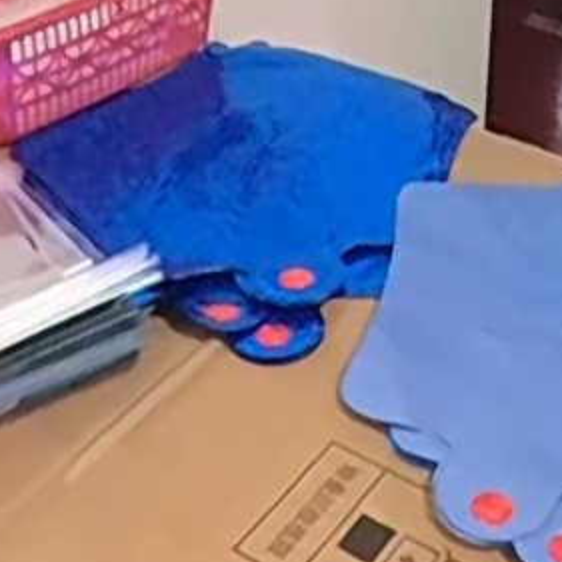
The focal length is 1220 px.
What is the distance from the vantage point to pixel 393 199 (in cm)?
60.4

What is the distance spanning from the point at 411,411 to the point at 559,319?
88 millimetres

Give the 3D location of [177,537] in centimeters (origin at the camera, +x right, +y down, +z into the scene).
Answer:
(-3.8, 9.4, 45.5)

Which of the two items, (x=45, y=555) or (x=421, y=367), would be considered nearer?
(x=45, y=555)

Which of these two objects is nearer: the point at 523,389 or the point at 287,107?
the point at 523,389

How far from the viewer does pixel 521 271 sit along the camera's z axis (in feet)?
1.837

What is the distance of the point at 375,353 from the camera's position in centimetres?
52.5

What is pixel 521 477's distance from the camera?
0.459m

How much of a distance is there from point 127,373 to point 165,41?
282mm

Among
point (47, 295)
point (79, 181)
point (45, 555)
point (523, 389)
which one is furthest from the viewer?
point (79, 181)

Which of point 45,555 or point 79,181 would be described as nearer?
point 45,555

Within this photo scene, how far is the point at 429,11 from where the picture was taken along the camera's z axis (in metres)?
1.434

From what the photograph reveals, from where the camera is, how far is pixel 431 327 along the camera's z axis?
1.747ft

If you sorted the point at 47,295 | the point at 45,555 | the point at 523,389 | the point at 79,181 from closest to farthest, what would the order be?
the point at 45,555 → the point at 523,389 → the point at 47,295 → the point at 79,181

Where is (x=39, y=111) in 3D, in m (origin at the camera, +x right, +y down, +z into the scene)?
(-0.135, -0.095, 0.689)

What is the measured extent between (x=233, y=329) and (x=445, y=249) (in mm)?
112

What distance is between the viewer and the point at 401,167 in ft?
2.076

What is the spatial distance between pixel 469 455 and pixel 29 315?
0.203m

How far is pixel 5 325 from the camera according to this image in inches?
21.12

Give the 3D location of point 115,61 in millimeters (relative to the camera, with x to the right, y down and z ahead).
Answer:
(-96, -127, 708)

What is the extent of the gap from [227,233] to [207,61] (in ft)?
0.636

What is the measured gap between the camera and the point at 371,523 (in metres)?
0.458

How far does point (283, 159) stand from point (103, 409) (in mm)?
197
